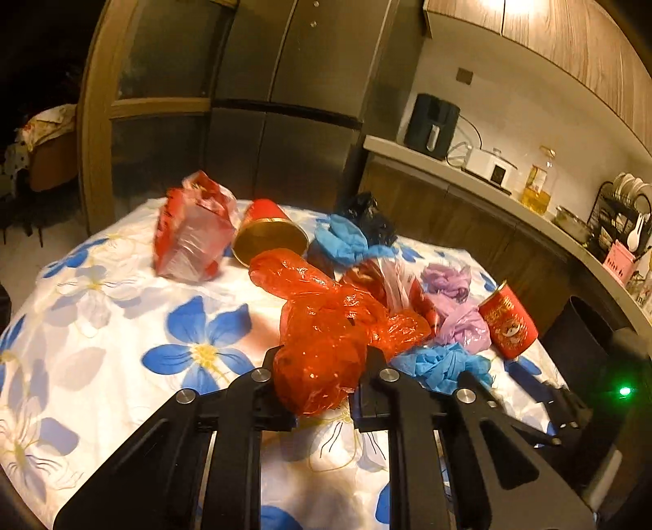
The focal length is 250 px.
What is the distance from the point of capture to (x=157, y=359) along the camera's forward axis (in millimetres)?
141

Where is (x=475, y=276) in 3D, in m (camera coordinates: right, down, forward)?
(0.312, 0.019, 0.455)

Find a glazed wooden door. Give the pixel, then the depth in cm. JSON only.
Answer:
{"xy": [155, 106], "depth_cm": 68.3}

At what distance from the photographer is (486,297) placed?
389mm

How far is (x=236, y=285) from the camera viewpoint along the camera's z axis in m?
0.235

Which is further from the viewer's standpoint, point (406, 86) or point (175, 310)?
point (406, 86)

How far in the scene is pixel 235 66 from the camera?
2.476 ft

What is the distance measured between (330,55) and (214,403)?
0.918 m

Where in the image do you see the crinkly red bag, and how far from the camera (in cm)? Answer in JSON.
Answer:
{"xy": [326, 347], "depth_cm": 8.0}

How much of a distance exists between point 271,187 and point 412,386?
95.5cm

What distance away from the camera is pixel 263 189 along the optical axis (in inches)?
37.26

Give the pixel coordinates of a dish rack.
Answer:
[624, 212]

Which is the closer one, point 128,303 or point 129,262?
point 128,303

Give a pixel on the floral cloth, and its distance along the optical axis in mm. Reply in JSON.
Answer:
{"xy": [122, 326], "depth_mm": 148}

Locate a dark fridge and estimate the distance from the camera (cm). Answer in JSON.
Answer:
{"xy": [285, 102], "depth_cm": 74.9}

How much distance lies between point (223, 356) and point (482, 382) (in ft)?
0.721

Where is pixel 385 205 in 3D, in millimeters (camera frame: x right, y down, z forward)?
(228, -232, 906)

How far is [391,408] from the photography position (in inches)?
2.68

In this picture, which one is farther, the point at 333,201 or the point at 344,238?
the point at 333,201

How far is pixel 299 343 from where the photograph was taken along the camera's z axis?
8.2cm

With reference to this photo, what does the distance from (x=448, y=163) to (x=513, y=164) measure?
426 millimetres

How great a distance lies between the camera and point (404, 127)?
3.936 feet
